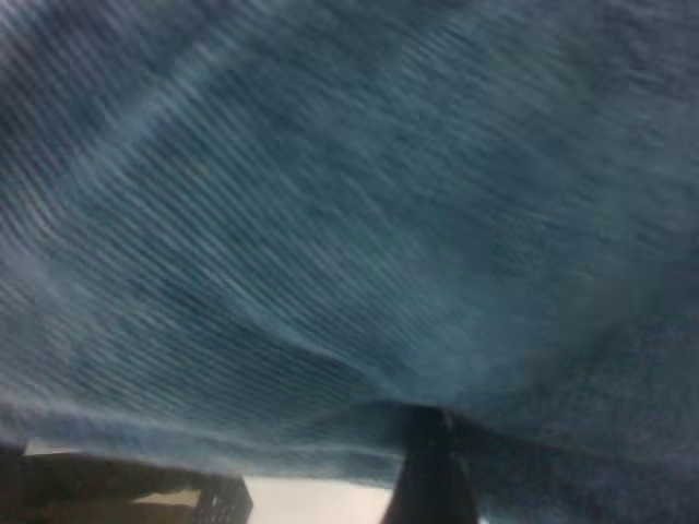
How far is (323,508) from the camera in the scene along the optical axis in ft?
1.021

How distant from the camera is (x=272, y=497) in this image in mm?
344

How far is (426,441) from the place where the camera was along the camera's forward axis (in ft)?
0.348

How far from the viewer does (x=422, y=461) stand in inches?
3.94

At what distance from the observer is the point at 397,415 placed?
118 mm
